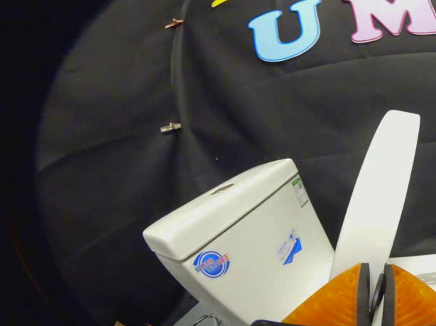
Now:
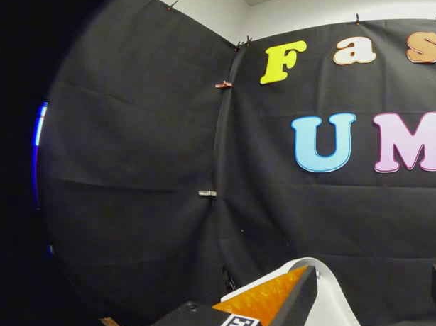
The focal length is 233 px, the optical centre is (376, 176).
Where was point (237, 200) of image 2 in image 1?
[203, 123]
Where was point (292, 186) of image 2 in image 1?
[258, 83]
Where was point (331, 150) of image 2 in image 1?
[296, 34]
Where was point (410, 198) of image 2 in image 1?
[403, 65]
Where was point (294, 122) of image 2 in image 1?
[251, 23]
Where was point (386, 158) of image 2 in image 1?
[364, 28]
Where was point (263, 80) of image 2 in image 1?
[214, 3]
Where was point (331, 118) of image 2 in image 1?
[292, 7]
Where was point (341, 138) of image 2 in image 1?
[307, 20]
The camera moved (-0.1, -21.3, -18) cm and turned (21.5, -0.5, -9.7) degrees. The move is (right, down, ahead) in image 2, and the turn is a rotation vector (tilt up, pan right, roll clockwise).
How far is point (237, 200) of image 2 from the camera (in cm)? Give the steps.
In image 1: (203, 123)
Lens distortion: too large to triangulate
Estimated depth ≈ 100.2 cm
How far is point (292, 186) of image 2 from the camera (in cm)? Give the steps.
In image 1: (258, 83)
Lens distortion: too large to triangulate
Estimated depth ≈ 99.3 cm
